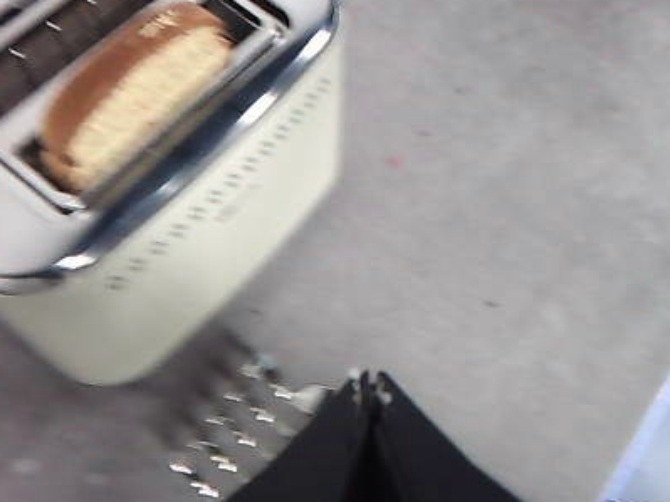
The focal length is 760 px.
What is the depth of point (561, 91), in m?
0.630
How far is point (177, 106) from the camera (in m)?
0.379
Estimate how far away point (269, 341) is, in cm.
52.3
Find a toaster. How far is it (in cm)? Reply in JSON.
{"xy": [106, 276], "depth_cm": 37.1}
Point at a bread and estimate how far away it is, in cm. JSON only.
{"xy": [150, 71], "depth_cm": 34.3}
